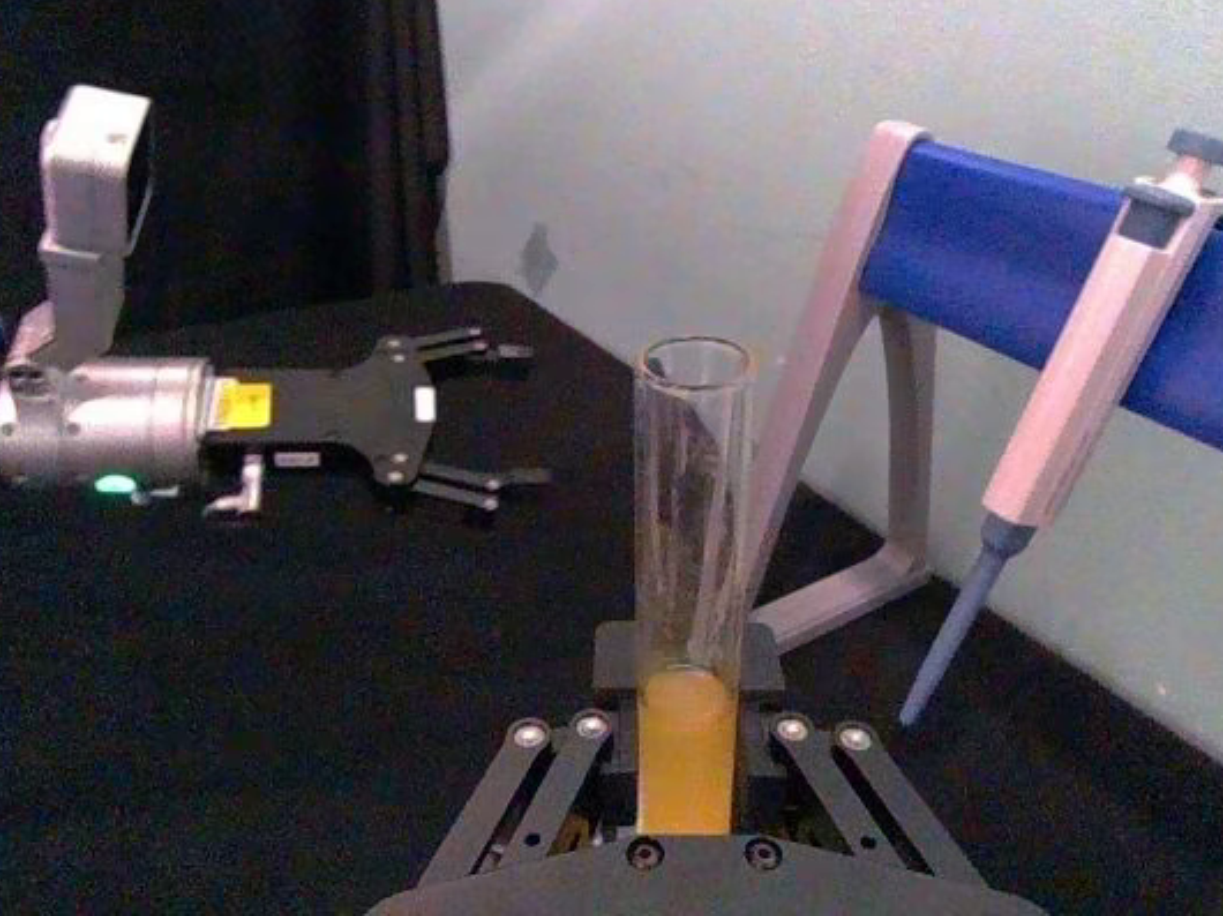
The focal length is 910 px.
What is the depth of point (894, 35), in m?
0.51
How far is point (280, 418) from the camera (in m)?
0.40
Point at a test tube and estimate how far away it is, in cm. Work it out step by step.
Position in the image: (681, 568)
Edge pixels: (635, 586), (744, 586)
Span in the image = 744 - 635 = 109 px
True span ≈ 1.6 cm
Depth = focal length · true span / span in the image = 910 · 1.6 / 109 = 13.4 cm
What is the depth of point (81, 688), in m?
0.43
